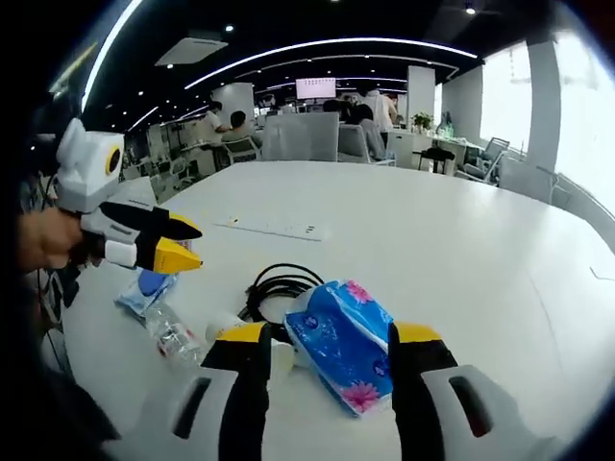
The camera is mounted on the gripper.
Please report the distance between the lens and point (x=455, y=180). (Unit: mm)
752 mm.
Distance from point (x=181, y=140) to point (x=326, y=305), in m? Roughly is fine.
5.96 m.
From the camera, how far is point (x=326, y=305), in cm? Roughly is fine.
20 cm.
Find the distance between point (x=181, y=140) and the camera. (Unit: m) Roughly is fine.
3.96 m.
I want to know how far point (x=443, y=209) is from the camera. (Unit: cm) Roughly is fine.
51 cm.
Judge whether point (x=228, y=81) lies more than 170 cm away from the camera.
Yes.
